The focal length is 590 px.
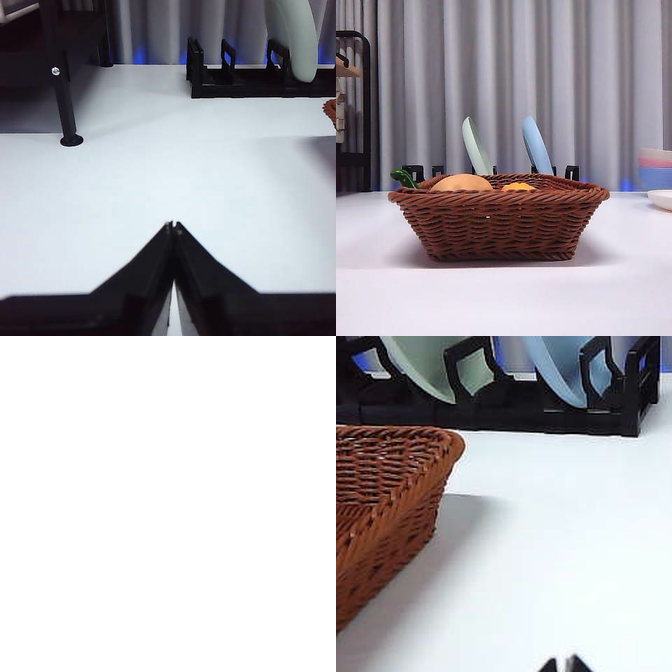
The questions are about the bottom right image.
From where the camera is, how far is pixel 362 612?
0.358m

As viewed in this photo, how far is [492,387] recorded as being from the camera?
683 mm

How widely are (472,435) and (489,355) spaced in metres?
0.128

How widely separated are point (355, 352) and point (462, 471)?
0.858 ft

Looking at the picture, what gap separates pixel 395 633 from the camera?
1.099 feet

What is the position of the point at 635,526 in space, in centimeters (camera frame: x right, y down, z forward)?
(9.4, 1.5, 41.3)

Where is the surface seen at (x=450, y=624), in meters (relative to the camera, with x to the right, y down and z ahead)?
(-0.031, 0.069, 0.336)

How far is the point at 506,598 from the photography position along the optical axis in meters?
0.353

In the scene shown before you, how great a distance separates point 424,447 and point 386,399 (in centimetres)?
28.1

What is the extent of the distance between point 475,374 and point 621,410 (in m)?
0.194

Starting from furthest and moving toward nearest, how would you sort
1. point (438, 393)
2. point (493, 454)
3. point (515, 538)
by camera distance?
point (438, 393) → point (493, 454) → point (515, 538)

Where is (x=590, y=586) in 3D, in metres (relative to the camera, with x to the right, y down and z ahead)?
(0.052, 0.050, 0.353)

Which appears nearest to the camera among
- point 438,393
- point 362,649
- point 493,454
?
point 362,649

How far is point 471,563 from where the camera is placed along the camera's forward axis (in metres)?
0.395

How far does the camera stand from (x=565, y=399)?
1.884 ft

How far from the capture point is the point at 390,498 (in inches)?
13.34

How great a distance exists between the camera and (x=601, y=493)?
468 mm

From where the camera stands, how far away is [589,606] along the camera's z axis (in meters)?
0.335

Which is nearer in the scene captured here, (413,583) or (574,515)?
(413,583)

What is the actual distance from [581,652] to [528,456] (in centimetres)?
28.5

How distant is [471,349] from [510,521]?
11.12 inches

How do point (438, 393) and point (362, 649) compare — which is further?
point (438, 393)

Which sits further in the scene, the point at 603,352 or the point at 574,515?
the point at 603,352
